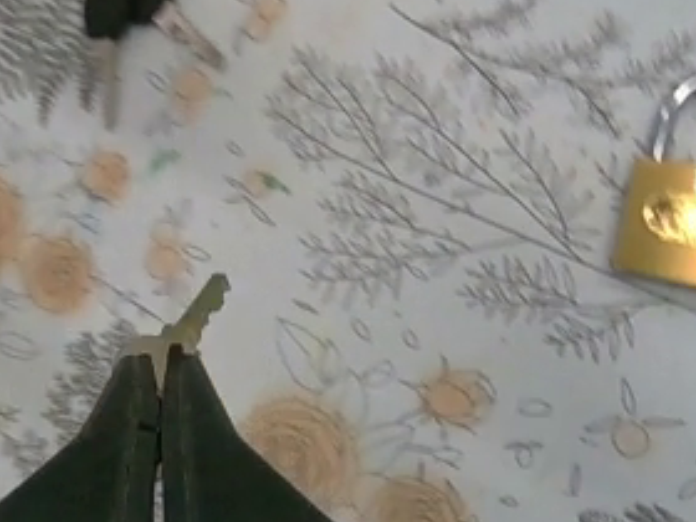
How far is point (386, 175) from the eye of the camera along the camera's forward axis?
305 mm

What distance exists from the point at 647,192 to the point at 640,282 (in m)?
0.025

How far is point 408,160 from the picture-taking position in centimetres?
30.3

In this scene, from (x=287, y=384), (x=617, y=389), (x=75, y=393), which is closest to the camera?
(x=617, y=389)

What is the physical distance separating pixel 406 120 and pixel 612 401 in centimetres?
9.9

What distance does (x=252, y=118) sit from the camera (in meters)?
0.319

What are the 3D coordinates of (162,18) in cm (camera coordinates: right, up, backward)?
(-6.3, 8.3, -32.8)

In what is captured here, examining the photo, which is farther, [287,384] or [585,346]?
[287,384]

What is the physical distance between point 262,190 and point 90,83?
0.078m

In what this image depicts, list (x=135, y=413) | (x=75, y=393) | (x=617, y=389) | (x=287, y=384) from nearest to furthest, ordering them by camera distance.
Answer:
1. (x=135, y=413)
2. (x=617, y=389)
3. (x=287, y=384)
4. (x=75, y=393)

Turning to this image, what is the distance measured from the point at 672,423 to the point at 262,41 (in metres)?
0.166

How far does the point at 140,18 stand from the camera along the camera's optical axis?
328mm

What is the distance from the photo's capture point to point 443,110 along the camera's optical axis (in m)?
0.301

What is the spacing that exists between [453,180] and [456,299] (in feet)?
0.116

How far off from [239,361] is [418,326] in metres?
0.059

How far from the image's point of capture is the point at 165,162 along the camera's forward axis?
327mm

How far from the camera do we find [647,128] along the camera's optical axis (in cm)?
28.4

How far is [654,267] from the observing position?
0.890 ft

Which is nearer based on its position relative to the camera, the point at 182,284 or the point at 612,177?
the point at 612,177

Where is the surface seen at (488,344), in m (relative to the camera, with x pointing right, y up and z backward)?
(0.039, -0.024, -0.293)

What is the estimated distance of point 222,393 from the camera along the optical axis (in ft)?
1.035

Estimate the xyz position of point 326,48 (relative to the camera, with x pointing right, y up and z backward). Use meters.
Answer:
(-0.007, 0.067, -0.313)
